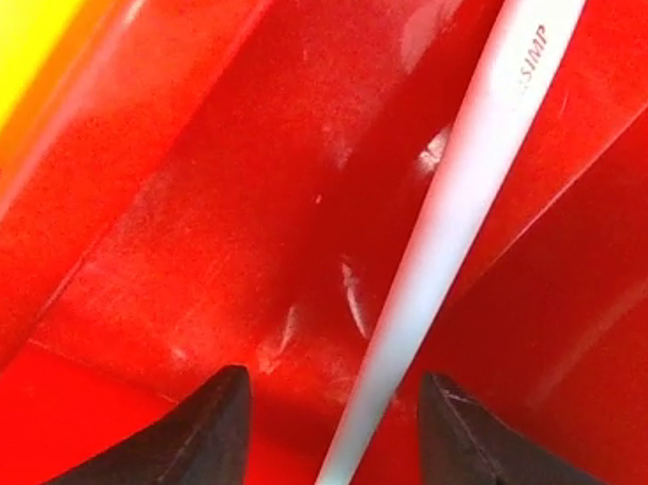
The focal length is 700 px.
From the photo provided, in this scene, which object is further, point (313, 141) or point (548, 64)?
point (313, 141)

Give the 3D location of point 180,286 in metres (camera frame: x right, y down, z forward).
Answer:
(-0.031, 0.010, 0.154)

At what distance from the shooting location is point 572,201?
15.9 centimetres

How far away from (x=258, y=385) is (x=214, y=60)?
11.8cm

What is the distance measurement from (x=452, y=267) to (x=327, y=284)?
0.132ft

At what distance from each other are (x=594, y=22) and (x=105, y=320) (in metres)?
0.12

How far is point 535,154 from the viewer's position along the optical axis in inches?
6.21

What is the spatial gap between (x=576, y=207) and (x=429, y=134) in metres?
0.04

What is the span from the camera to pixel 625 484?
0.12 m

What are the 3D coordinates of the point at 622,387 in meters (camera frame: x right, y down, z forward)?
(0.056, 0.027, 0.126)

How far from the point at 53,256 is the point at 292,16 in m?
0.07

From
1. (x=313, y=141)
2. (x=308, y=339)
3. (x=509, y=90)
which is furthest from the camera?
(x=308, y=339)

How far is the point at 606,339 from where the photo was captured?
0.13 m

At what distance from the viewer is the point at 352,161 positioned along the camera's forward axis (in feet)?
0.49

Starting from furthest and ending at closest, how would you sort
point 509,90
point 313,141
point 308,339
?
point 308,339
point 313,141
point 509,90

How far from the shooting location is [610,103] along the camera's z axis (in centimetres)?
15.5

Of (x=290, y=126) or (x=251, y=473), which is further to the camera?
(x=251, y=473)

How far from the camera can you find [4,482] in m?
0.13

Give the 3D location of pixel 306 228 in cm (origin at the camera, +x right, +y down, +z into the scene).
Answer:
(-0.4, -0.3, 15.4)

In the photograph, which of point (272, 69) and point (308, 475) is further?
point (308, 475)

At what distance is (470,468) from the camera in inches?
3.42

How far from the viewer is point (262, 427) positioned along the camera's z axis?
179 millimetres

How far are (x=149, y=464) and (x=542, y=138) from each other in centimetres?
11.1
